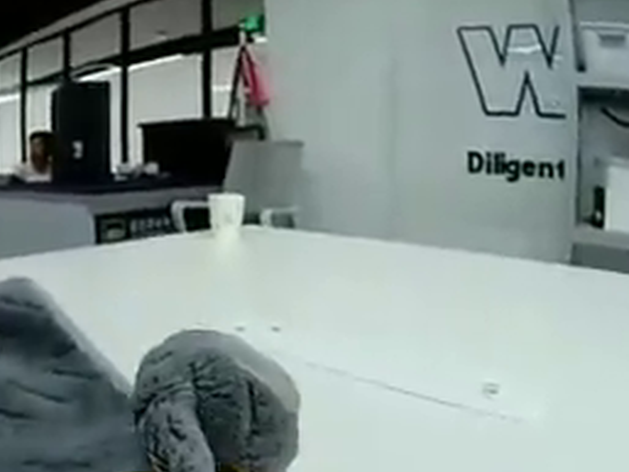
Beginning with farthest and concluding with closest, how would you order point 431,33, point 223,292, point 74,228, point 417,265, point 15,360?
point 431,33
point 74,228
point 417,265
point 223,292
point 15,360

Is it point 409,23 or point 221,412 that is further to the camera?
point 409,23

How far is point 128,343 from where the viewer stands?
41.0 centimetres

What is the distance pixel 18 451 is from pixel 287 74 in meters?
2.752

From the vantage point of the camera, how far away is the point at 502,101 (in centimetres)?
242.4

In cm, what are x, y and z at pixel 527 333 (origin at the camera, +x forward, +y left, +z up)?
(48.5, -21.8, -9.4)

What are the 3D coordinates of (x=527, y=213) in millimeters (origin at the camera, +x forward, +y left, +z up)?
(2436, -1073, 107)

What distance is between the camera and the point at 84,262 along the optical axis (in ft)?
2.373

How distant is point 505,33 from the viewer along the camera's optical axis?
2359mm

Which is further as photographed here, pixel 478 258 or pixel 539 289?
pixel 478 258

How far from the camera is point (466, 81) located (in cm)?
249.6

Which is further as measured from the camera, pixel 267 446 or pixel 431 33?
pixel 431 33

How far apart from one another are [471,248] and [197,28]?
2.748 metres

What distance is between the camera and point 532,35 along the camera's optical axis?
7.535 ft

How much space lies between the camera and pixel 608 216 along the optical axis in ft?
6.012

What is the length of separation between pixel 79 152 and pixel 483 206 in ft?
7.219

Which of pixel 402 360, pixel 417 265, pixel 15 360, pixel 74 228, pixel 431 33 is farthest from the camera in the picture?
pixel 431 33

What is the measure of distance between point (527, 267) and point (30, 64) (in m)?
5.468

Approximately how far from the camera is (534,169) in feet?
7.856

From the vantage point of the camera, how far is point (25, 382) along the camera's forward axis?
196mm

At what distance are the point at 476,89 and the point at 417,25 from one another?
0.451 metres

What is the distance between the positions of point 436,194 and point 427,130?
0.325 meters

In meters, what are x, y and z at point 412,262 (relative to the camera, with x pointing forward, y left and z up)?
(0.827, -0.159, -0.042)
